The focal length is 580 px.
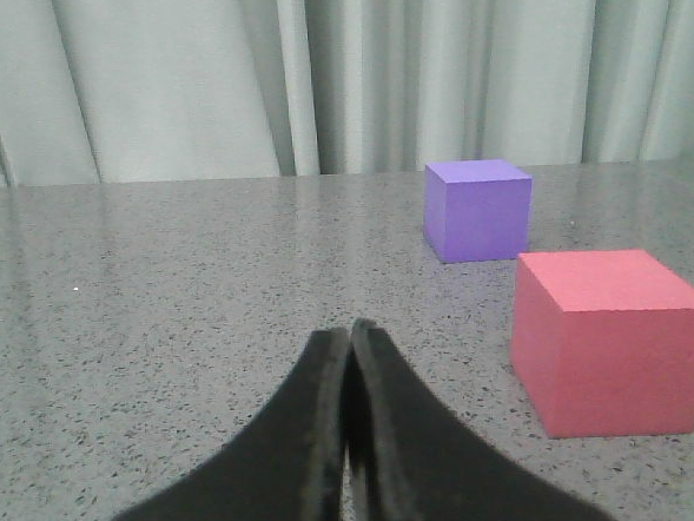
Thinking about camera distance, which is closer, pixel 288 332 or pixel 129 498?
pixel 129 498

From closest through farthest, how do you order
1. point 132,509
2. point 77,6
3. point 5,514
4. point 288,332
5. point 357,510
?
point 132,509
point 357,510
point 5,514
point 288,332
point 77,6

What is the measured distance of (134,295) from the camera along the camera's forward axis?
377 millimetres

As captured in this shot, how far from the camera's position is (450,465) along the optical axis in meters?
0.07

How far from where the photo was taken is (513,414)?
0.847ft

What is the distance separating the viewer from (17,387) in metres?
0.29

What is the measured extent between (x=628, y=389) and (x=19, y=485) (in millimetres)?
240

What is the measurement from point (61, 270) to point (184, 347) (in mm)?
161

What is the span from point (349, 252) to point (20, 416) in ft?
0.78

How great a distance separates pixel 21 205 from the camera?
0.57 metres

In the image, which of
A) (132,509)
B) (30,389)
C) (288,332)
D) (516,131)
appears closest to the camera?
(132,509)

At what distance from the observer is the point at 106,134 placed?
62.4cm

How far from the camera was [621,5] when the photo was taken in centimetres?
61.4

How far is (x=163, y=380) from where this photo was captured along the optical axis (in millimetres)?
288

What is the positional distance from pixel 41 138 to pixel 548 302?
0.57 metres

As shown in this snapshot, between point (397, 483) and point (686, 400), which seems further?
point (686, 400)

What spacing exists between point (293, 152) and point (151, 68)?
173 millimetres

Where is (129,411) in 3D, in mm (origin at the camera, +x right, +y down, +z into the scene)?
(-98, 68, 266)

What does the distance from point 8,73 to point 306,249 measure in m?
0.38

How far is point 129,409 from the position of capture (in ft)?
0.88

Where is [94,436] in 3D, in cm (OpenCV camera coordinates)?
(-10.7, 7.4, 25.0)

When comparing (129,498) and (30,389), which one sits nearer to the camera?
(129,498)

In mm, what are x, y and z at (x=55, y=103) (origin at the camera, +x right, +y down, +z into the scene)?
(-302, -163, 597)
